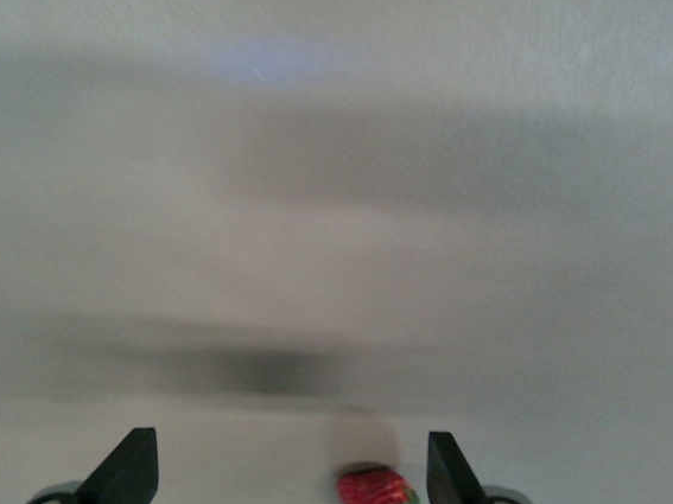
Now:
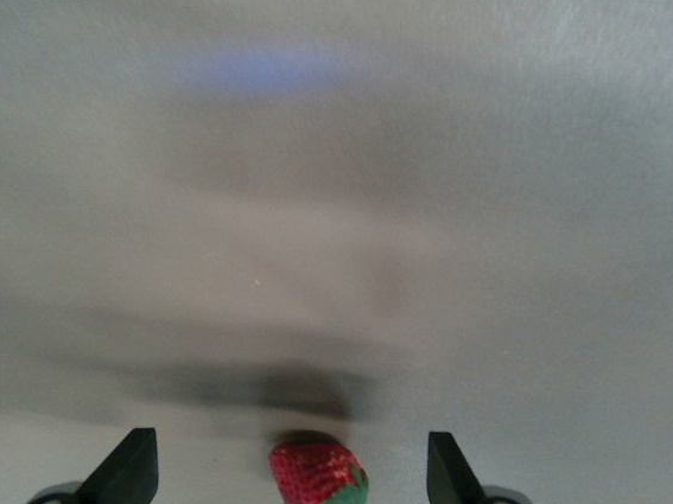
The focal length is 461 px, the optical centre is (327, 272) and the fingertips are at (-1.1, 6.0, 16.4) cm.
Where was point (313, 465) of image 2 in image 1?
[375, 490]
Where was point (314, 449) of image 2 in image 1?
[373, 476]
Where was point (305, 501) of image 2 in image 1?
out of view
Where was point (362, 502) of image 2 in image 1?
out of view
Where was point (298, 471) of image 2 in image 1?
[363, 495]
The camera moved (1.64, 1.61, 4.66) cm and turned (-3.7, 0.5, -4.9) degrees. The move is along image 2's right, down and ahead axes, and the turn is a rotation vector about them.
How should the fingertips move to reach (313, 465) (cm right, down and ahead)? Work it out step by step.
In image 1: (375, 490)
Lens distortion: small
Corrected for the turn = (375, 490) rotated by (3.7, -0.5, 4.9) degrees = (353, 457)
Disparity in x = 353 - 313 = 40 px
Pixels from centre = 353 - 327 = 26 px
Depth = (focal length * move right - pixels from centre * move ahead) / disparity = (461 * 1.64 - 26 * 4.66) / 40 = (756.04 - 121.16) / 40 = 634.88 / 40 = 15.9 cm
Right of the camera = (x - centre x) * depth / focal length = (313 - 327) * 15.9 / 461 = -0.5 cm
Down from the camera = (y - centre y) * depth / focal length = (465 - 272) * 15.9 / 461 = 6.7 cm
From the fingertips = (right, down, depth) - fingertips = (-0.5, 6.7, 15.9) - (-1.1, 6.0, 16.4) = (0.6, 0.7, -0.5) cm
Between the fingers? yes
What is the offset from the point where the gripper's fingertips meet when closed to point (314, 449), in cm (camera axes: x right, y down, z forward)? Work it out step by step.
In image 1: (373, 476)
Lens distortion: small
Corrected for the turn = (373, 476) rotated by (3.7, -0.5, 4.9) degrees = (352, 444)
Disparity in x = 352 - 314 = 38 px
Pixels from centre = 352 - 327 = 25 px
Depth = (focal length * move right - pixels from centre * move ahead) / disparity = (461 * 1.64 - 25 * 4.66) / 38 = (756.04 - 116.5) / 38 = 639.54 / 38 = 16.8 cm
Right of the camera = (x - centre x) * depth / focal length = (314 - 327) * 16.8 / 461 = -0.5 cm
Down from the camera = (y - centre y) * depth / focal length = (449 - 272) * 16.8 / 461 = 6.5 cm
From the fingertips = (right, down, depth) - fingertips = (-0.5, 6.5, 16.8) - (-1.1, 6.0, 16.4) = (0.6, 0.5, 0.4) cm
Between the fingers? yes
